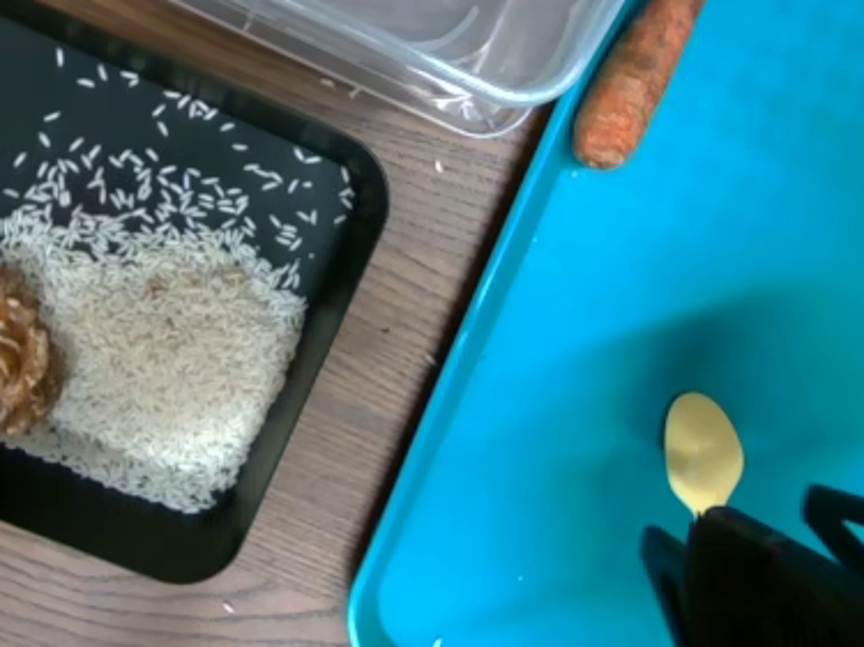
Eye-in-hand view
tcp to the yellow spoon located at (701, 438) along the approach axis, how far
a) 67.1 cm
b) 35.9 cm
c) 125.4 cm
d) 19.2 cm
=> d)
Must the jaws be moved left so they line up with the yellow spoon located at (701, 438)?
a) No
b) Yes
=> a)
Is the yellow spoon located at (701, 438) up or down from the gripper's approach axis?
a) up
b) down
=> b)
